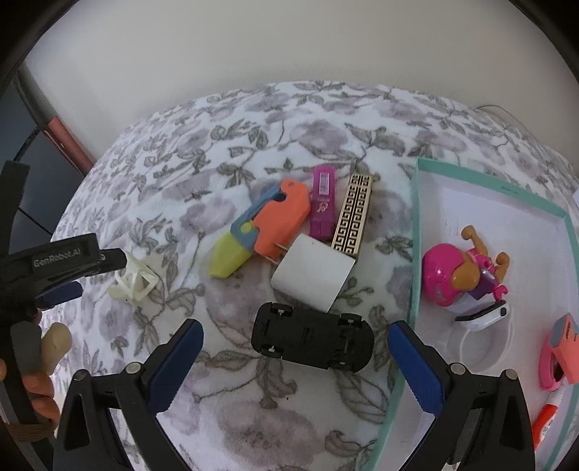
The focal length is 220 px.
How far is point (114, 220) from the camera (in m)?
0.27
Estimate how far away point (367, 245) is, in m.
0.17
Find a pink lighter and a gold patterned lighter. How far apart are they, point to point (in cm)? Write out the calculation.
Pink lighter: at (322, 216), depth ≈ 17.8 cm
Gold patterned lighter: at (346, 241), depth ≈ 16.1 cm
Gap in the image plane ≈ 2.6 cm
Depth gap = 17.8 - 16.1 = 1.7 cm
Total distance = sqrt(gap in the image plane^2 + depth gap^2) = sqrt(2.6^2 + 1.7^2) = 3.1 cm
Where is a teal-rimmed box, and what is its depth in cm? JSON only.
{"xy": [429, 166], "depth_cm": 16.3}
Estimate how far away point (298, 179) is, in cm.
21.3
